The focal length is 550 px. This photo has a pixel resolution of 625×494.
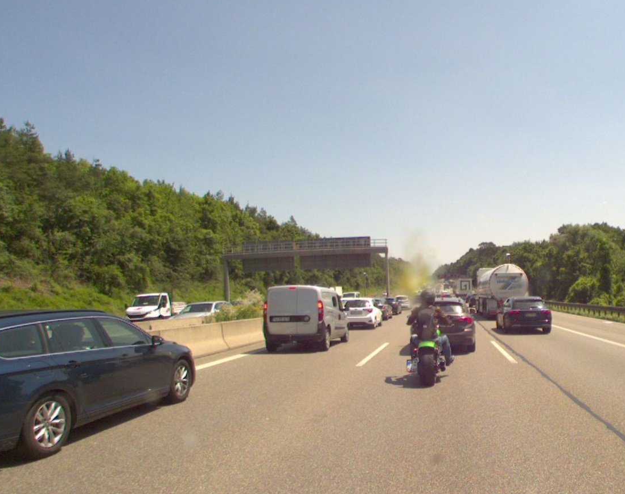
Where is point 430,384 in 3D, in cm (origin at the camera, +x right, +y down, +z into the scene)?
(198, 225, 886)

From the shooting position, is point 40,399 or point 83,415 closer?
point 40,399

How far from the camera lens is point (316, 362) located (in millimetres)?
12890

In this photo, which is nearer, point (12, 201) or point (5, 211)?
point (5, 211)

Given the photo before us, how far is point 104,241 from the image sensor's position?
63.3 m

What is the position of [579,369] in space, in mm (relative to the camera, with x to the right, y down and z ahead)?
(5292, 2395, 9961)

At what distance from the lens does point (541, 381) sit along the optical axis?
883 cm

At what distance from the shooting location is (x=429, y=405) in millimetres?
7514

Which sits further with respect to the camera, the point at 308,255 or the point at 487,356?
the point at 308,255

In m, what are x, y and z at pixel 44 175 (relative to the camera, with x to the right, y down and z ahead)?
(-24.51, -6.48, 61.52)

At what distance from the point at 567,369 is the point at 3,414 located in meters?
8.97

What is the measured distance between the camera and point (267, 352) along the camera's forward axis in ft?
53.5

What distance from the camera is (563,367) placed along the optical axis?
10412mm

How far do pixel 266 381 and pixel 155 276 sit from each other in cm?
6861

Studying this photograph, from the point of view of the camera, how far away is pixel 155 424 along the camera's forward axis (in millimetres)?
7345

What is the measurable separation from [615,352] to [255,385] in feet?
30.0

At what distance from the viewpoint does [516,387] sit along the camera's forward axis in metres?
8.30

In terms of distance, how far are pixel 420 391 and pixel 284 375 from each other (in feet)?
11.7

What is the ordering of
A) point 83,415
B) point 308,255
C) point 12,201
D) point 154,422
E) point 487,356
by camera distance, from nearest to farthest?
1. point 83,415
2. point 154,422
3. point 487,356
4. point 12,201
5. point 308,255

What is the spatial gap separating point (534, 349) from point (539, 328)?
683 centimetres

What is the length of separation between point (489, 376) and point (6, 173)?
55.9 meters

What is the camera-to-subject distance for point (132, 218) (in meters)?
72.3

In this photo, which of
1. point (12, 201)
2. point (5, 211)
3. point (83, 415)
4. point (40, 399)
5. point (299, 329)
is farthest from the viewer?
point (12, 201)
